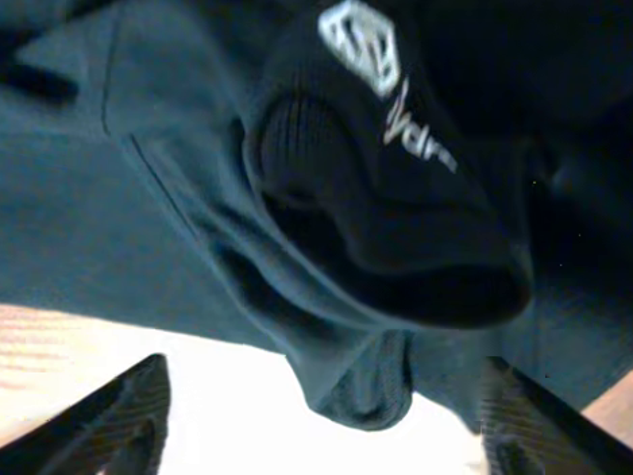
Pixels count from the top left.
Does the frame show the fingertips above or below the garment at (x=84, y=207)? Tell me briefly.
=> The fingertips appear below the garment at (x=84, y=207) in the frame.
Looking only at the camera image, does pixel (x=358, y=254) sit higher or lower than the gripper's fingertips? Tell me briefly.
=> In the camera image, pixel (x=358, y=254) appears higher than the gripper's fingertips.
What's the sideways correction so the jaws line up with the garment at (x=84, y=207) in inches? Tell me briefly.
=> From here, 4.1in to the left.
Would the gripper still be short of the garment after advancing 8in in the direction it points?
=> no
